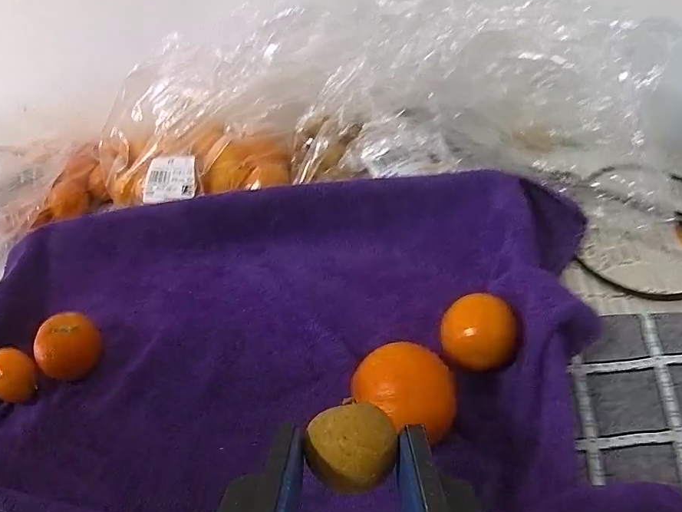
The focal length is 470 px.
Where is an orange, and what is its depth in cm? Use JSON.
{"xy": [406, 380], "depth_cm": 16.6}
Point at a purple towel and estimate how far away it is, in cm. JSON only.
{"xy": [235, 311], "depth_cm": 25.4}
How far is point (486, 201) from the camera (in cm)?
24.6
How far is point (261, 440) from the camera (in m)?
0.197
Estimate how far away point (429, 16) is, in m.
0.284
